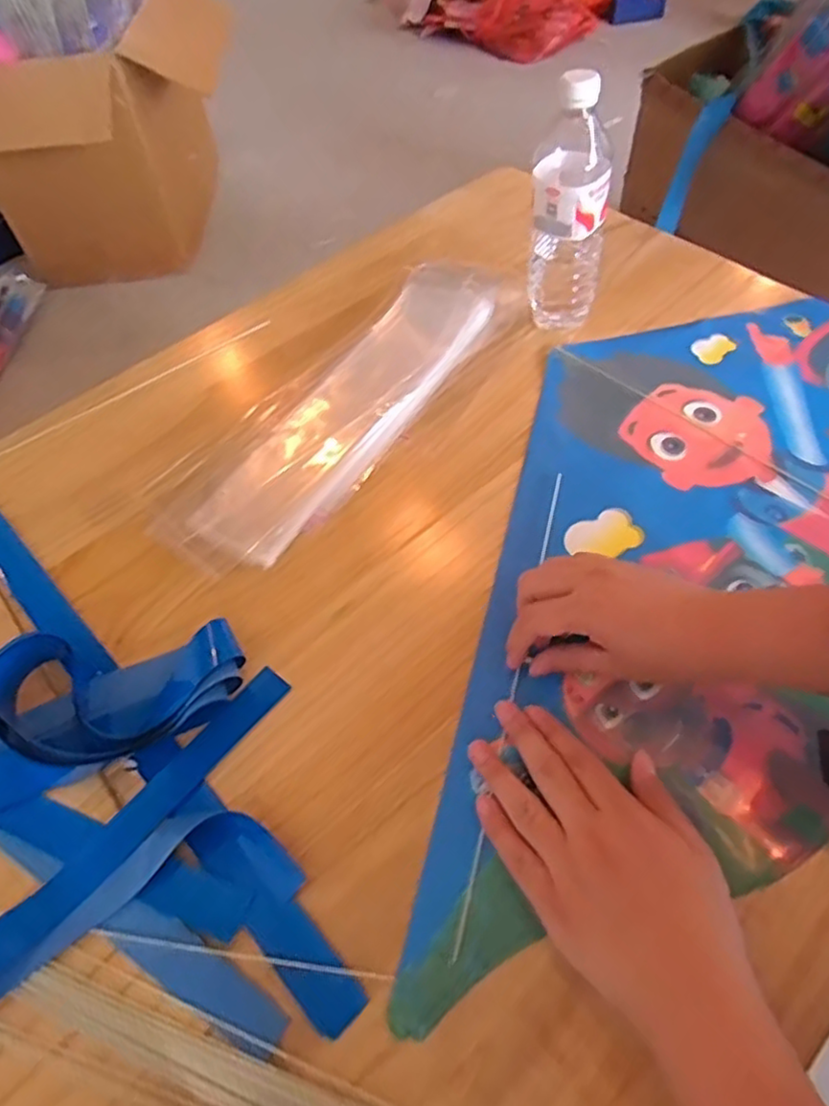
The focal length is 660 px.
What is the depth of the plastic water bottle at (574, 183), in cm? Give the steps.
Edge pixels: (576, 69), (564, 329)
Physical size ≈ 24.5 cm
Size in the image = sqrt((576 - 564)^2 + (329 - 69)^2) = 260 px
Depth = focal length * physical size / size in the image = 660 * 24.5 / 260 = 62.2 cm
